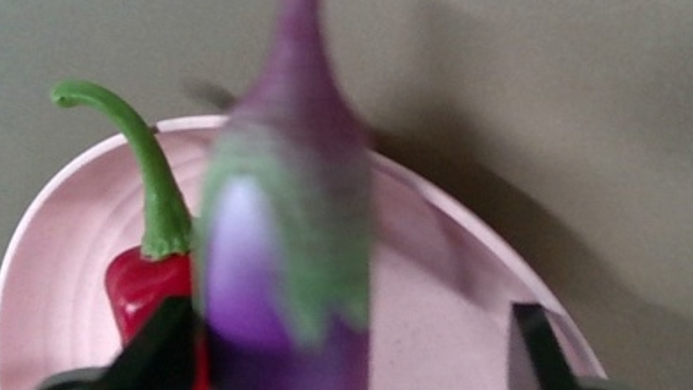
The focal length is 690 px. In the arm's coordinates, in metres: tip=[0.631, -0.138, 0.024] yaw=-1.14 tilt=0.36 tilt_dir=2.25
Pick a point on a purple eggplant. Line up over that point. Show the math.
Purple eggplant: pixel (286, 219)
Going straight down, the gripper lands at: (352, 352)
Error right in the image ≈ -0.001 m
Error up in the image ≈ 0.043 m
Image right, in the arm's axes = (cos(yaw), sin(yaw)) = (cos(-1.14), sin(-1.14)) = (0.418, -0.909)
Image up, in the arm's axes = (-sin(yaw), cos(yaw)) = (0.909, 0.418)
Move = error right × image right + error up × image up = -0.001 × (0.418, -0.909) + 0.043 × (0.909, 0.418) = (0.039, 0.019) m
New position = tip + move = (0.631, -0.138) + (0.039, 0.019) = (0.670, -0.119) m
Length of the move = √(0.039² + 0.019²) = 0.043 m
Already lined up (within 0.02 m)? 0.043 ≥ 0.02, so no
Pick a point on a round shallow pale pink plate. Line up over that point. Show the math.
Round shallow pale pink plate: pixel (450, 279)
Going straight down, the gripper lands at: (352, 352)
Error right in the image ≈ 0.018 m
Error up in the image ≈ 0.011 m
Image right, in the arm's axes = (cos(yaw), sin(yaw)) = (cos(-1.14), sin(-1.14)) = (0.418, -0.909)
Image up, in the arm's axes = (-sin(yaw), cos(yaw)) = (0.909, 0.418)
Move = error right × image right + error up × image up = 0.018 × (0.418, -0.909) + 0.011 × (0.909, 0.418) = (0.018, -0.012) m
New position = tip + move = (0.631, -0.138) + (0.018, -0.012) = (0.649, -0.150) m
Length of the move = √(0.018² + (-0.012)²) = 0.022 m
Already lined up (within 0.02 m)? 0.022 ≥ 0.02, so no
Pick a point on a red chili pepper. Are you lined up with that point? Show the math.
Red chili pepper: pixel (149, 272)
Going straight down, the gripper lands at: (352, 352)
Error right in the image ≈ -0.052 m
Error up in the image ≈ 0.017 m
Image right, in the arm's axes = (cos(yaw), sin(yaw)) = (cos(-1.14), sin(-1.14)) = (0.418, -0.909)
Image up, in the arm's axes = (-sin(yaw), cos(yaw)) = (0.909, 0.418)
Move = error right × image right + error up × image up = -0.052 × (0.418, -0.909) + 0.017 × (0.909, 0.418) = (-0.006, 0.054) m
New position = tip + move = (0.631, -0.138) + (-0.006, 0.054) = (0.625, -0.084) m
Length of the move = √((-0.006)² + 0.054²) = 0.054 m
Lined up (within 0.02 m)? 0.054 ≥ 0.02, so no
